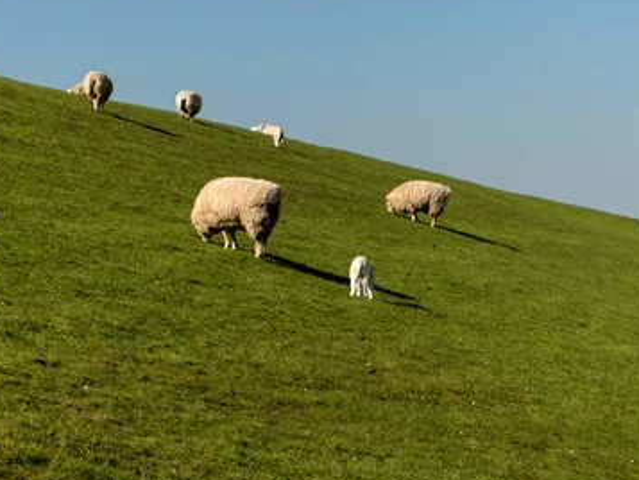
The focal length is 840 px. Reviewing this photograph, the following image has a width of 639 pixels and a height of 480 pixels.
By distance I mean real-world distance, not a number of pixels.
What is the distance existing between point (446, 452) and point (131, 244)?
1425cm

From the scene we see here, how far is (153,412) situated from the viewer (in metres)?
15.8

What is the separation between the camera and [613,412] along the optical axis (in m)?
23.4

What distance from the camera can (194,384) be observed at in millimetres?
17809

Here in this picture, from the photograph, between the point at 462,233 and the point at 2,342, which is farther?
the point at 462,233

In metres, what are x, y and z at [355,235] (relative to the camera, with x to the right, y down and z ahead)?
(1.67, -0.20, 39.40)

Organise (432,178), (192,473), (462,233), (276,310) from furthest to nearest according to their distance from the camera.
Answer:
(432,178)
(462,233)
(276,310)
(192,473)

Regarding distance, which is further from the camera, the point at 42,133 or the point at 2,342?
the point at 42,133

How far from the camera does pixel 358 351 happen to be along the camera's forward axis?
23048 millimetres

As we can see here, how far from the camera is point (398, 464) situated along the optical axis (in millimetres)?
16276

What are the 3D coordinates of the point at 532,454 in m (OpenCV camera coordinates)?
(4.72, 4.74, 18.71)

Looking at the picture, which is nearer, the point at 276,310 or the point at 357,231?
the point at 276,310

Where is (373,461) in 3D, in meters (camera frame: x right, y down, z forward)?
(1.03, 4.23, 16.13)

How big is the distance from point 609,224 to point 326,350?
58.7 metres

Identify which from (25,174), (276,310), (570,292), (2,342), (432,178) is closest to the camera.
(2,342)

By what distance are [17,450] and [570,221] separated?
200 feet

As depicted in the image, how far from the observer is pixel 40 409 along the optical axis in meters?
14.5

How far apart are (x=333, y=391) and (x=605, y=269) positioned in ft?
113

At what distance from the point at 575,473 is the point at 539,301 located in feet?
59.2

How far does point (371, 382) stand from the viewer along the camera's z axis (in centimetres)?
2092

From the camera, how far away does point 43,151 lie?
37.6 m

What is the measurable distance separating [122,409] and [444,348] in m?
12.4

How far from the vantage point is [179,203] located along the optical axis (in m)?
36.0
